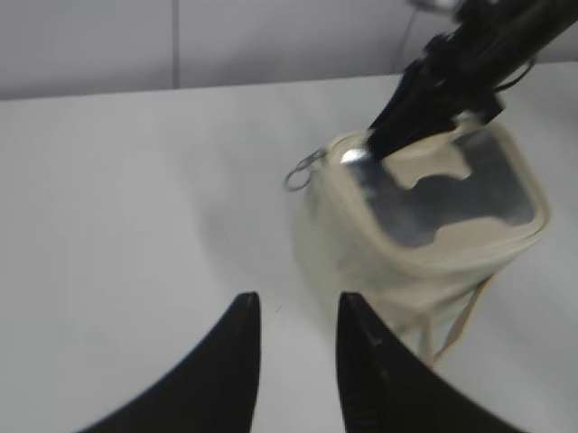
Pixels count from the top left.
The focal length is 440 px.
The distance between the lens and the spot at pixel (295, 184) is 56.9 cm.
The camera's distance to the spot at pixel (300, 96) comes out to 69.6 cm.
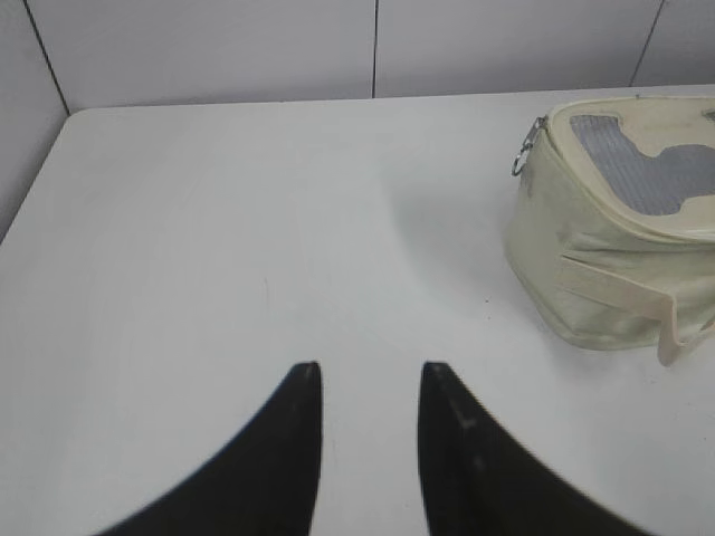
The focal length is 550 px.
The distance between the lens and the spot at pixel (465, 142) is 66.8 cm.
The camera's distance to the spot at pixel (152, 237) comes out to 54.7 cm.
